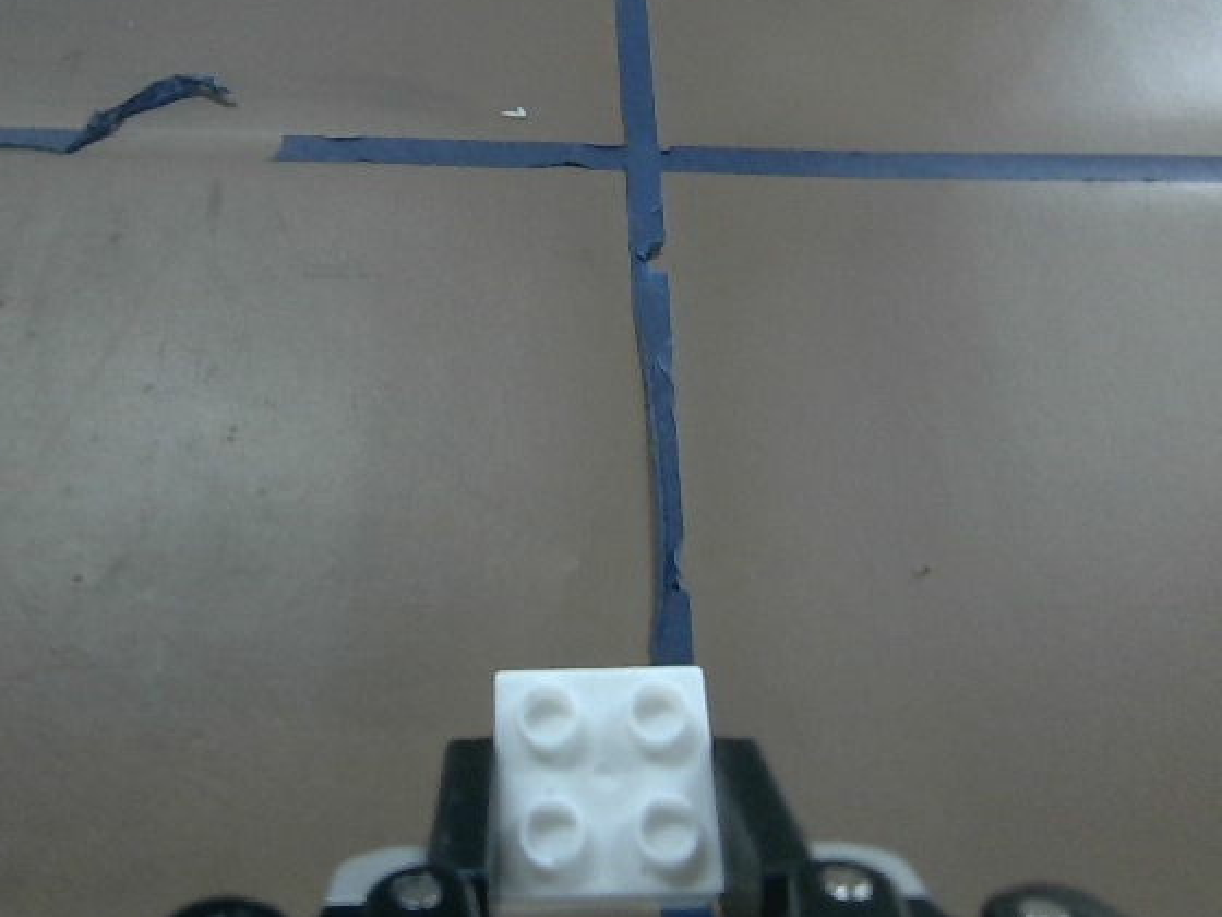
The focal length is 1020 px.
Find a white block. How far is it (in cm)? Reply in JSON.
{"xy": [603, 811], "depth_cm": 14.4}
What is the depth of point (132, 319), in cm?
26.1
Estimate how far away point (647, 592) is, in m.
0.228
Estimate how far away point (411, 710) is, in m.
0.214
